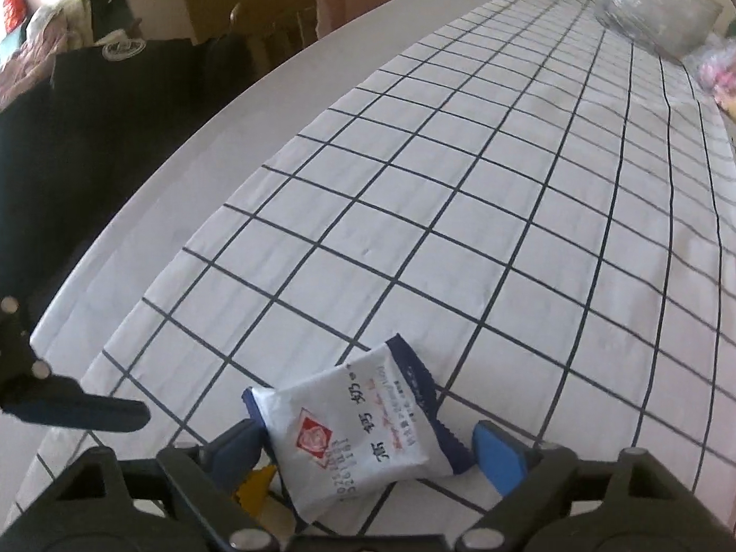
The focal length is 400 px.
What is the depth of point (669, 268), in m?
0.19
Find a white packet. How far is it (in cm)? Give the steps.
Pixel: (355, 428)
Edge pixels: (274, 459), (435, 402)
Apparent size = √((435 - 274)² + (459 - 402)²) = 171 px
Real size ≈ 6.8 cm
Distance from the camera = focal length · real size / apparent size = 400 · 6.8 / 171 = 15.9 cm
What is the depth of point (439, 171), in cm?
22.7
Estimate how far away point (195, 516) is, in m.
0.06
